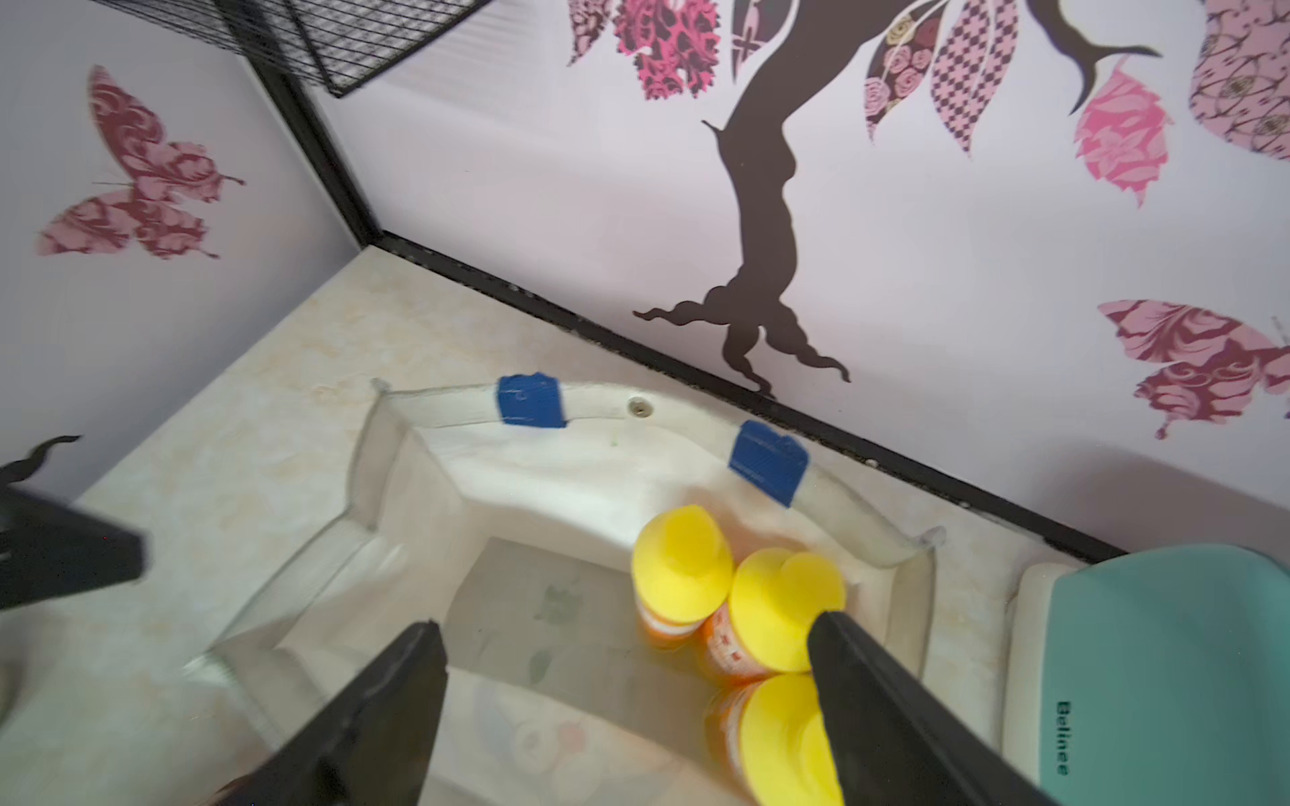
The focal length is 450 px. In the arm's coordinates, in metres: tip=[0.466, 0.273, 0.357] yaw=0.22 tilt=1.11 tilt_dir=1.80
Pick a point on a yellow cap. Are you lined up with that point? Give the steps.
Yellow cap: at (682, 563)
Going straight down, the gripper lands at: (635, 726)
Offset right in the picture ≈ 0.022 m
Offset up in the picture ≈ 0.048 m
Picture right, in the arm's axes = (cos(yaw), sin(yaw)) = (cos(0.22), sin(0.22)) = (0.976, 0.218)
Picture up, in the arm's axes = (-sin(yaw), cos(yaw)) = (-0.218, 0.976)
Move = offset right × picture right + offset up × picture up = 0.022 × (0.976, 0.218) + 0.048 × (-0.218, 0.976) = (0.011, 0.052) m
Target = tip + move = (0.466, 0.273) + (0.011, 0.052) = (0.477, 0.325) m
Distance to move = √(0.011² + 0.052²) = 0.053 m
Lined up (within 0.02 m)? 0.053 ≥ 0.02, so no
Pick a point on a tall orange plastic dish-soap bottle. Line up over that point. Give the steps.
Tall orange plastic dish-soap bottle: at (763, 723)
Going straight down, the gripper lands at: (635, 726)
Offset right in the picture ≈ 0.057 m
Offset up in the picture ≈ -0.007 m
Picture right, in the arm's axes = (cos(yaw), sin(yaw)) = (cos(0.22), sin(0.22)) = (0.976, 0.218)
Picture up, in the arm's axes = (-sin(yaw), cos(yaw)) = (-0.218, 0.976)
Move = offset right × picture right + offset up × picture up = 0.057 × (0.976, 0.218) + (-0.007) × (-0.218, 0.976) = (0.057, 0.006) m
Target = tip + move = (0.466, 0.273) + (0.057, 0.006) = (0.523, 0.279) m
Distance to move = √(0.057² + 0.006²) = 0.057 m
Lined up already (within 0.02 m)? 0.057 ≥ 0.02, so no
